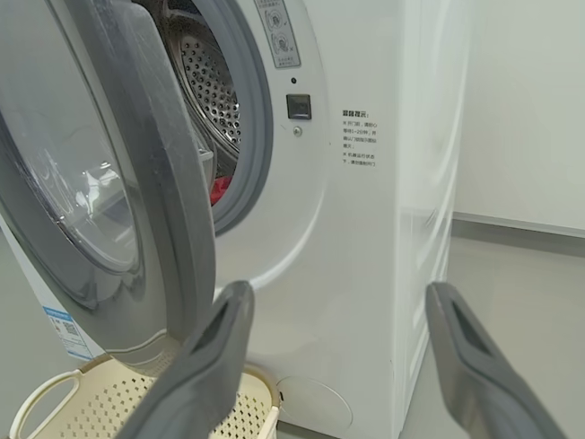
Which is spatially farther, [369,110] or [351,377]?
[351,377]

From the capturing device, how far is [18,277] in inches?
43.90

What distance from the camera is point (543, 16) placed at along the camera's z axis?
2.494 feet

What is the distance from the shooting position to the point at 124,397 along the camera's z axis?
597 millimetres

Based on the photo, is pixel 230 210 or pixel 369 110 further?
pixel 230 210

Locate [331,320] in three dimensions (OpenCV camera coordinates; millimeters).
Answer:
(42, 111, 477)

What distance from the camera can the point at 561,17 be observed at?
0.749m

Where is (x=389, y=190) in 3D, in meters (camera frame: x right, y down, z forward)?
(0.083, -0.024, 0.384)

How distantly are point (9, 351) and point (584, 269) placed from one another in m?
1.189

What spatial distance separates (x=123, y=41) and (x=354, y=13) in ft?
0.581

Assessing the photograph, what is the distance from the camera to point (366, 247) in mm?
418

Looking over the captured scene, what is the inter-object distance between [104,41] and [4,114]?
398 millimetres

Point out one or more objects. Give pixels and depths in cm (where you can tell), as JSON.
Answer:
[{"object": "drum", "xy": [210, 84]}, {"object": "grey gasket", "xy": [260, 101], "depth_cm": 41.7}]

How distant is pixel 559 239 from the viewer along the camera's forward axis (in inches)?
40.10

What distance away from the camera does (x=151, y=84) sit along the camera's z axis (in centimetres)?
24.0

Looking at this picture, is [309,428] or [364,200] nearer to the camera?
[364,200]

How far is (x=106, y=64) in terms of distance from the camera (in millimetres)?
228

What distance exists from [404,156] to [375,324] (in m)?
0.181
